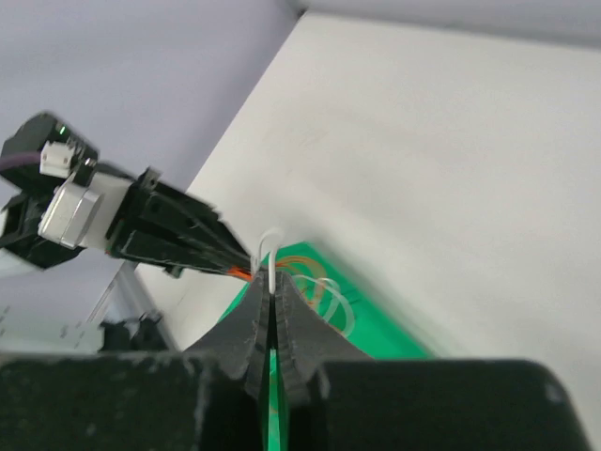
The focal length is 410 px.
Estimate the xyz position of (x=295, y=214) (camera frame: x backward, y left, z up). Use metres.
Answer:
(-0.688, 0.010, 0.018)

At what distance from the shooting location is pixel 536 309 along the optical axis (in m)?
0.433

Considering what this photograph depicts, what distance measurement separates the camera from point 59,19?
67.6 centimetres

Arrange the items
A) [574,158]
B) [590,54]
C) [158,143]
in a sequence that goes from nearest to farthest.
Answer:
1. [574,158]
2. [590,54]
3. [158,143]

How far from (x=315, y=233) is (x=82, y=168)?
41.0 cm

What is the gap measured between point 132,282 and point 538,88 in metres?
0.852

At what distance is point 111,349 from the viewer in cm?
70.3

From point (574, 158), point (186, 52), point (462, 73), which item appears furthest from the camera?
point (186, 52)

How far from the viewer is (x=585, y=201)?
0.444 meters

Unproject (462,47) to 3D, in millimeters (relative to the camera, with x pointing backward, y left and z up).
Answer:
(-611, -238, 262)

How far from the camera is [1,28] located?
63.5 centimetres

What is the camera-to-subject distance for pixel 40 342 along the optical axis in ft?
1.933

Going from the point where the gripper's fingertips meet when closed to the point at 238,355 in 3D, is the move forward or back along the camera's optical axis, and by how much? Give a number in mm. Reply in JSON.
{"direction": "back", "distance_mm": 76}

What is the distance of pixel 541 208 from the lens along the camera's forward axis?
46.7 centimetres

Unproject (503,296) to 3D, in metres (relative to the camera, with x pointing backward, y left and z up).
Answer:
(-0.456, -0.223, -0.078)

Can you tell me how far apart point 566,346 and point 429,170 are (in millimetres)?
264

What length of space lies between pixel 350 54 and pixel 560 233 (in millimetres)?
482

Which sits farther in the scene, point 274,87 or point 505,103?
point 274,87

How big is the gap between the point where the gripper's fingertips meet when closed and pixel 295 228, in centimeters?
52.8

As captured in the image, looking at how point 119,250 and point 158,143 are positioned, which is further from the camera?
point 158,143

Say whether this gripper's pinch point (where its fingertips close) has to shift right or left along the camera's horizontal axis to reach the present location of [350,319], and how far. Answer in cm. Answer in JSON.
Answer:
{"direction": "right", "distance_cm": 7.1}

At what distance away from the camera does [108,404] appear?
30 mm

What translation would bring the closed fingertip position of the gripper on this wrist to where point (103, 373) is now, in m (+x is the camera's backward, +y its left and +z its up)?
(0.118, 0.006, 0.007)

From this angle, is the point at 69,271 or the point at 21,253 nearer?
the point at 21,253

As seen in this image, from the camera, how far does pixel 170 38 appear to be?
0.798 meters

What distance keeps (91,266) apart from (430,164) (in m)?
0.796

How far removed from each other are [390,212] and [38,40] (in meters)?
0.659
